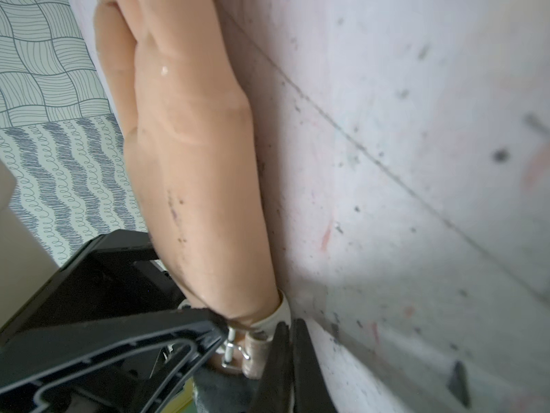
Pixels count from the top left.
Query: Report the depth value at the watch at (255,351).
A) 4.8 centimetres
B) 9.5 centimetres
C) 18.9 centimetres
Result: B)
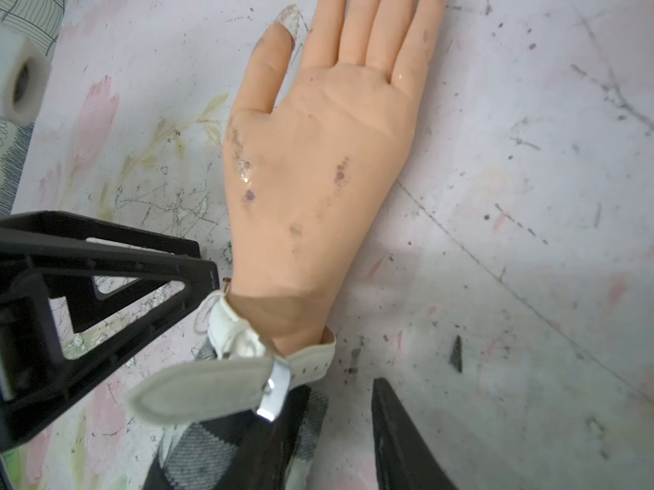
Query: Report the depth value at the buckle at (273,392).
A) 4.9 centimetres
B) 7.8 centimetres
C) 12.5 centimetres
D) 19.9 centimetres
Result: B)
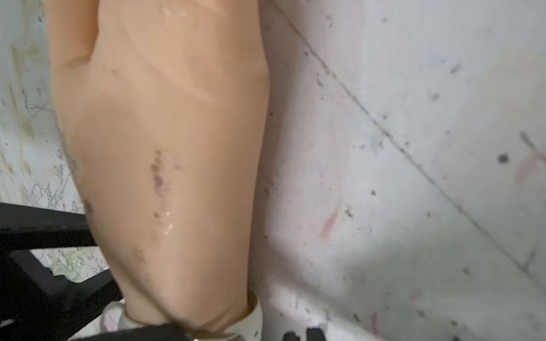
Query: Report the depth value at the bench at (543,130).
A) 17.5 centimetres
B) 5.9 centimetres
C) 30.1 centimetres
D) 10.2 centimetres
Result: B)
